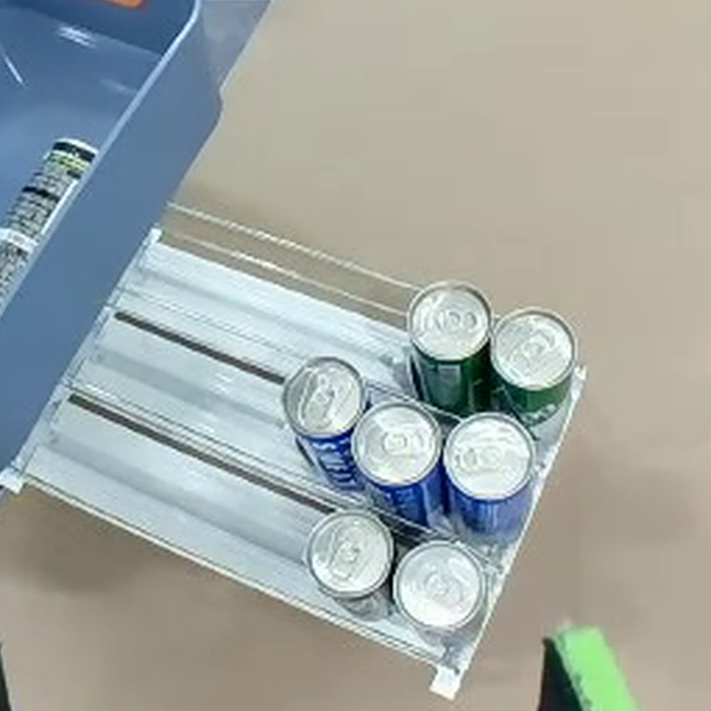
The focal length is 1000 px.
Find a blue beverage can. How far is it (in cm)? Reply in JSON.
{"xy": [400, 433], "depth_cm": 57.3}
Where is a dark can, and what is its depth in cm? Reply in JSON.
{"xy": [324, 391], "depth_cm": 59.4}
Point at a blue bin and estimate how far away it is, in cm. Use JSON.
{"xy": [9, 34], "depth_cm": 58.5}
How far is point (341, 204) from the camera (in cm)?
80.3
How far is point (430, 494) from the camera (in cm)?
59.0
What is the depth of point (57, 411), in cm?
76.6
